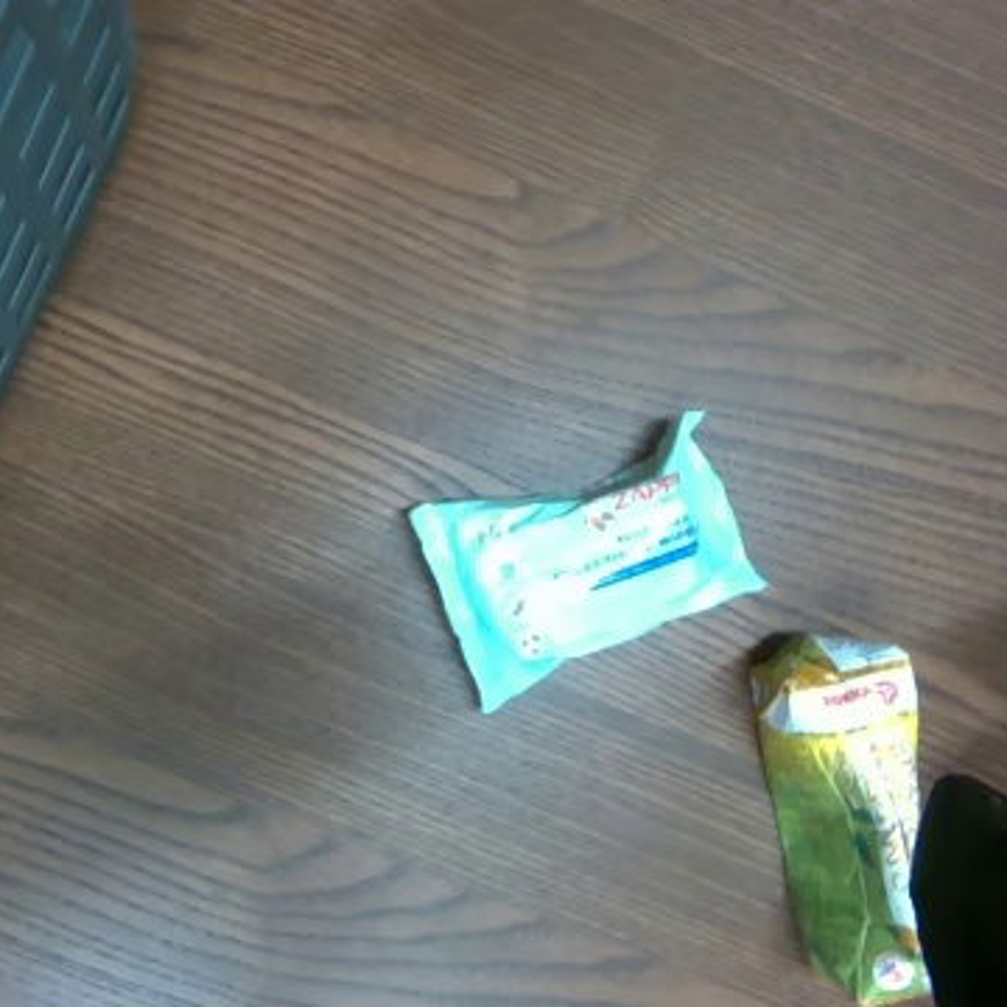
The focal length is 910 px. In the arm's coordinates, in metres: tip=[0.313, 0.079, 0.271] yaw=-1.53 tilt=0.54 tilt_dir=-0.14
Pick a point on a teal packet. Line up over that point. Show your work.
Teal packet: pixel (566, 572)
Where the gripper would land: (350, 640)
Gap right in the picture ≈ 0.081 m
Gap up in the picture ≈ 0.029 m
Picture right, in the arm's axes = (cos(yaw), sin(yaw)) = (cos(-1.53), sin(-1.53)) = (0.041, -0.999)
Picture up, in the arm's axes = (-sin(yaw), cos(yaw)) = (0.999, 0.041)
Move = gap right × picture right + gap up × picture up = 0.081 × (0.041, -0.999) + 0.029 × (0.999, 0.041) = (0.032, -0.080) m
Goal = tip + move = (0.313, 0.079) + (0.032, -0.080) = (0.345, -0.001) m
Distance to move = √(0.032² + (-0.080)²) = 0.086 m
Lined up already (within 0.02 m)? 0.086 ≥ 0.02, so no
